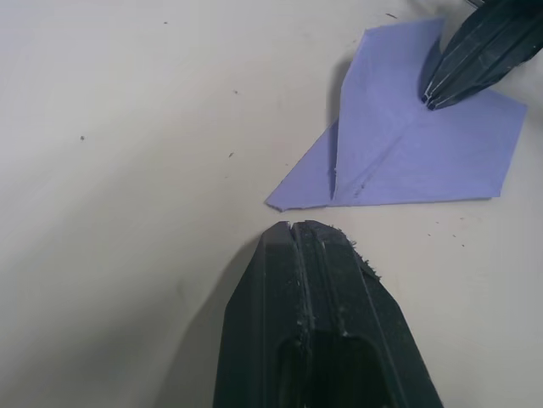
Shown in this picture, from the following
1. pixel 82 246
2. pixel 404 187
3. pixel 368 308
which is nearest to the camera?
pixel 368 308

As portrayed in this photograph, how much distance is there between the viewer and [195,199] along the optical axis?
103 millimetres

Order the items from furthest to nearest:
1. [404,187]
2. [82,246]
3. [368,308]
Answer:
1. [404,187]
2. [82,246]
3. [368,308]

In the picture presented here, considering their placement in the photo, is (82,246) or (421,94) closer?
(82,246)

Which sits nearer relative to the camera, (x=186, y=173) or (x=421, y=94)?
(x=186, y=173)

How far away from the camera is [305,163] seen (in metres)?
0.117

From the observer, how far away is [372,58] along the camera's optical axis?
0.133 metres

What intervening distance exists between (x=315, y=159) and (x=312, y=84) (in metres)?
0.042

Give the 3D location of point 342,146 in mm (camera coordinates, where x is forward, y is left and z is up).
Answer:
(120, -25, 20)

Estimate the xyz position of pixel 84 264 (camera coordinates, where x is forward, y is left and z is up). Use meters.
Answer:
(0.088, 0.050, -0.016)

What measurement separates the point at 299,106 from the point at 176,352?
0.318 ft

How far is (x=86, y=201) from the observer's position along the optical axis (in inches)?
3.76

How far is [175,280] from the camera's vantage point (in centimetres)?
9.1

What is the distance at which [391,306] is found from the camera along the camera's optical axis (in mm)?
63

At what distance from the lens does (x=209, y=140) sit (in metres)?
0.114

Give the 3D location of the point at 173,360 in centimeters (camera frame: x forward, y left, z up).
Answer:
(8.3, 2.5, -3.9)

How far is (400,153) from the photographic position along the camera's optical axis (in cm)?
12.8

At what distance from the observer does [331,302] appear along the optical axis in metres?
0.061

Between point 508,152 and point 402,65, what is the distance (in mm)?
64

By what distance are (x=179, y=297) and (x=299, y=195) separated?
0.160 feet

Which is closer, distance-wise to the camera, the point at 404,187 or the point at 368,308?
the point at 368,308

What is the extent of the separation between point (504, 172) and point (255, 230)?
4.60 inches
